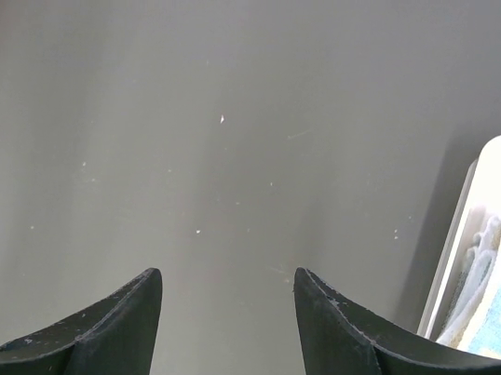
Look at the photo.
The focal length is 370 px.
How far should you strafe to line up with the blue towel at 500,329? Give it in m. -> It comes to 0.153 m to the right.
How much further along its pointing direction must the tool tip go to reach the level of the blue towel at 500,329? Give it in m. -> Around 0.005 m to go.
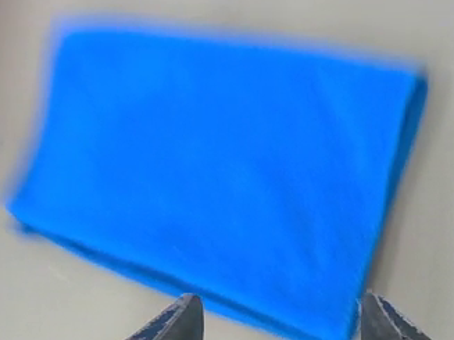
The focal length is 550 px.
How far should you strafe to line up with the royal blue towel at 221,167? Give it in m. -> It comes to 0.047 m to the left.
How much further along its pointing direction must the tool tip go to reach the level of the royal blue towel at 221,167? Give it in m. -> Around 0.202 m to go.
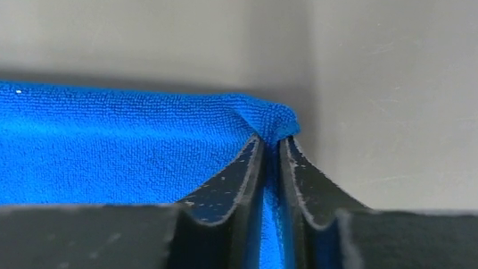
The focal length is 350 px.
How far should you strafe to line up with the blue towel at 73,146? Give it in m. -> It comes to 0.086 m to the left.
